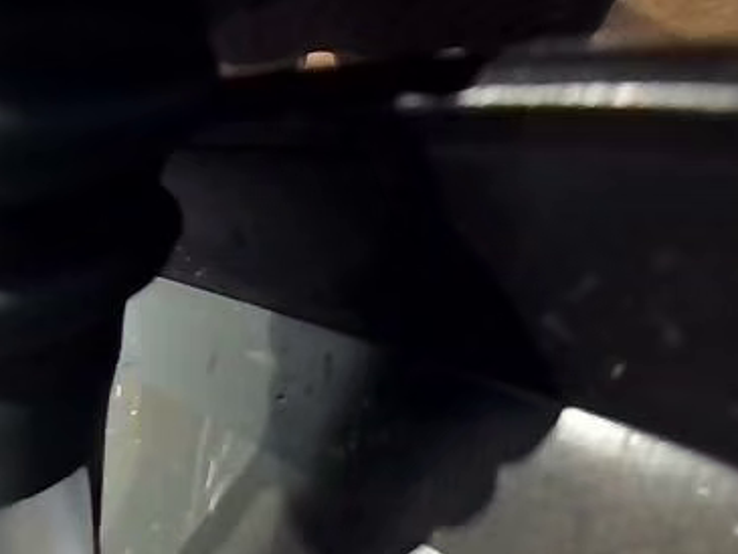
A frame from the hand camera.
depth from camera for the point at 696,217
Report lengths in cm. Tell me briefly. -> The camera sees the point at 696,217 at a depth of 5.7 cm.
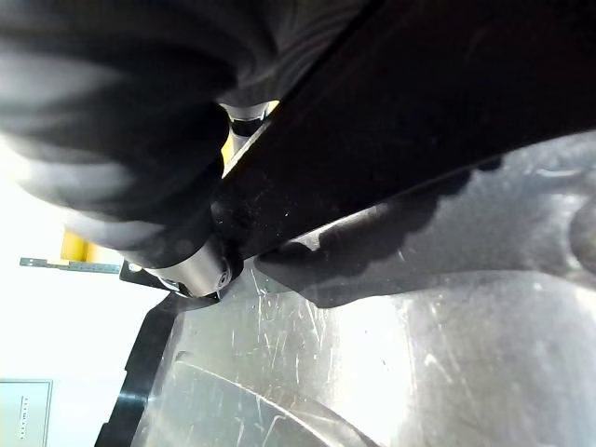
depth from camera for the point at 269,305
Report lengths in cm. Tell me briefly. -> The camera sees the point at 269,305 at a depth of 14.1 cm.
